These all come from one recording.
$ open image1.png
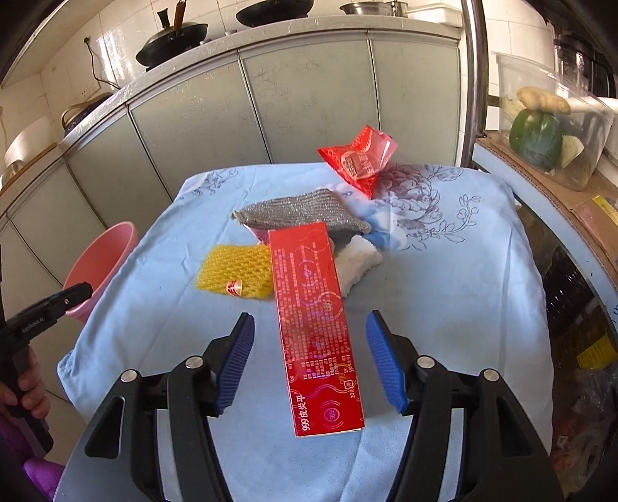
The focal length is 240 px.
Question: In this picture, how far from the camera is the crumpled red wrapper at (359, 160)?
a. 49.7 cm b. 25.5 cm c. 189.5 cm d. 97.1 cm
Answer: b. 25.5 cm

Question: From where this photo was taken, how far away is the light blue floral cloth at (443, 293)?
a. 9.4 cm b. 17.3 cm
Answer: b. 17.3 cm

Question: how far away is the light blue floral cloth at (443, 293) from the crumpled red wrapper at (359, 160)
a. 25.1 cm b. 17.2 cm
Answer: b. 17.2 cm

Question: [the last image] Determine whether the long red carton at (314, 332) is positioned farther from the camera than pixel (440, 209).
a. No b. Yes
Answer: a. No

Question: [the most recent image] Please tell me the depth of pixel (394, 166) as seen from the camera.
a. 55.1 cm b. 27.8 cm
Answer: b. 27.8 cm

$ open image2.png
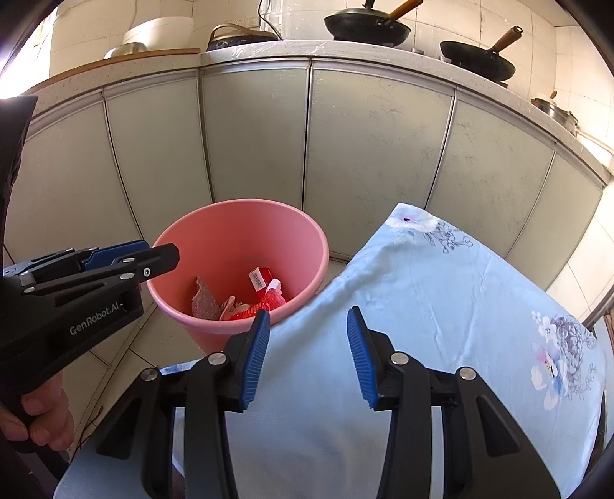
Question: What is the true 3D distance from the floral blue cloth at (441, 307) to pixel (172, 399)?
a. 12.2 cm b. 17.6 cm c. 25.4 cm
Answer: c. 25.4 cm

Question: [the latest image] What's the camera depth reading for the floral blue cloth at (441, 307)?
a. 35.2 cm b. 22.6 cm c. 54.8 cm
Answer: b. 22.6 cm

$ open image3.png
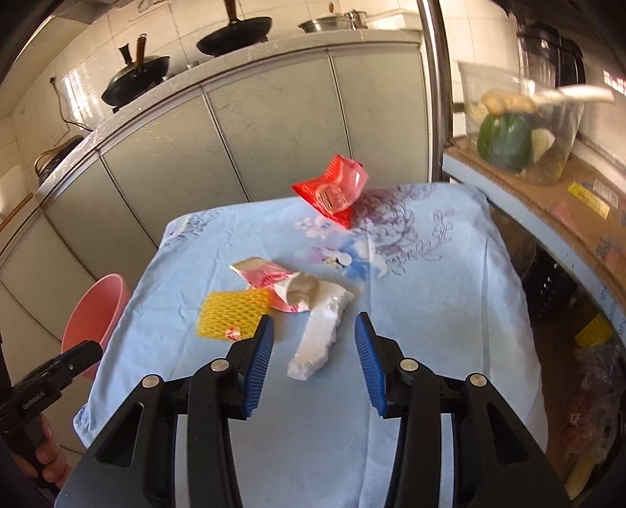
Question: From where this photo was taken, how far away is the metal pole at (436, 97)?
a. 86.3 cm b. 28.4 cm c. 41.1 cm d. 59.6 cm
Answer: b. 28.4 cm

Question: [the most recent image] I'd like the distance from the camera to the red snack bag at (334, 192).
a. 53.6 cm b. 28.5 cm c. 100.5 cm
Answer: b. 28.5 cm

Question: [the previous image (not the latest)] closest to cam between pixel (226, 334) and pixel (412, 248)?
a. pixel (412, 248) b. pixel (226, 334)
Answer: b. pixel (226, 334)

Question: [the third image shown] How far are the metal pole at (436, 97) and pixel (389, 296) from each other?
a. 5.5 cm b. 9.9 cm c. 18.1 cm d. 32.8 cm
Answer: d. 32.8 cm

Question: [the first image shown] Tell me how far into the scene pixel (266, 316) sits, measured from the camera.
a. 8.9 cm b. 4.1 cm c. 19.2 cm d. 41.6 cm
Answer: c. 19.2 cm

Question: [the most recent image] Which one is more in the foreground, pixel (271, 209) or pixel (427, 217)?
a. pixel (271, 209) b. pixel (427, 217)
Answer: b. pixel (427, 217)

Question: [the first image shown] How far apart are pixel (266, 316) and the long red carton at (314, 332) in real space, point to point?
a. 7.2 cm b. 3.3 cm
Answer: a. 7.2 cm

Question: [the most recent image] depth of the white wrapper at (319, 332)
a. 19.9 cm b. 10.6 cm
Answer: a. 19.9 cm

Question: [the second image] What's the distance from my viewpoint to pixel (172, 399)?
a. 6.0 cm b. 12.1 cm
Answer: a. 6.0 cm

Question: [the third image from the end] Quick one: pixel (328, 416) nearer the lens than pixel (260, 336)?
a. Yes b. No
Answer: a. Yes

